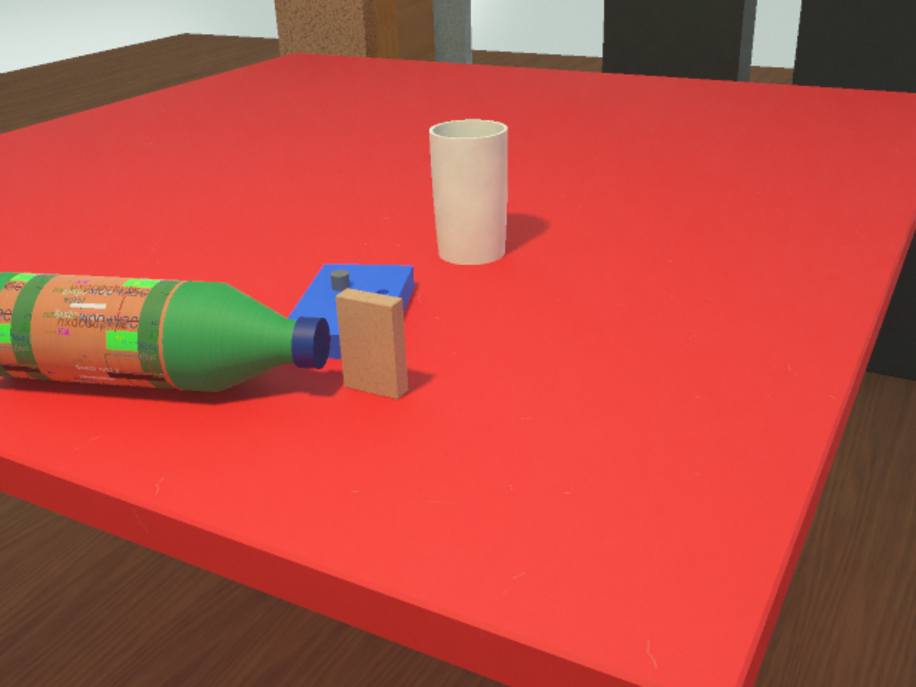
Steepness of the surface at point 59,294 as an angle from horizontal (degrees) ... 25 degrees
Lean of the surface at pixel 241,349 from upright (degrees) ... 9 degrees
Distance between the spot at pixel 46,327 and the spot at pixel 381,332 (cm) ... 19.5 cm
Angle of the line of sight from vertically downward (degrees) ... 64 degrees
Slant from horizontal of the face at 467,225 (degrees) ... 88 degrees
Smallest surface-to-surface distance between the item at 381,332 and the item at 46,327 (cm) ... 0.9 cm
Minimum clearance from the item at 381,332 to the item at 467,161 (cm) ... 19.1 cm
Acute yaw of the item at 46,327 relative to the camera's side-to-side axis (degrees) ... 11 degrees
